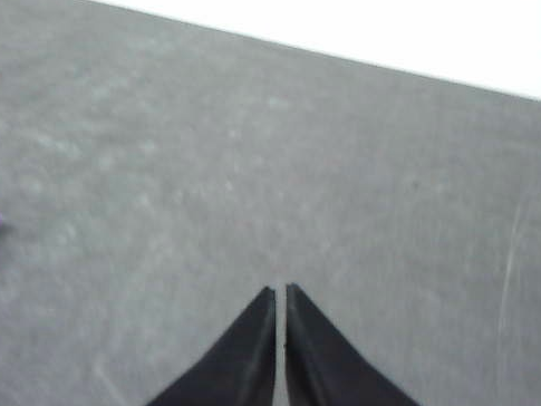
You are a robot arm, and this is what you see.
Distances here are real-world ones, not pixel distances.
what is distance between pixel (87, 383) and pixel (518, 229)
roughly 36.0 cm
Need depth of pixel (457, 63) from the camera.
roughly 68.3 cm
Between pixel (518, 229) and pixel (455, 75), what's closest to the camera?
pixel (518, 229)
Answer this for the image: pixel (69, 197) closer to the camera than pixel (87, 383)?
nope
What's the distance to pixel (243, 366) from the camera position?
roughly 8.6 cm
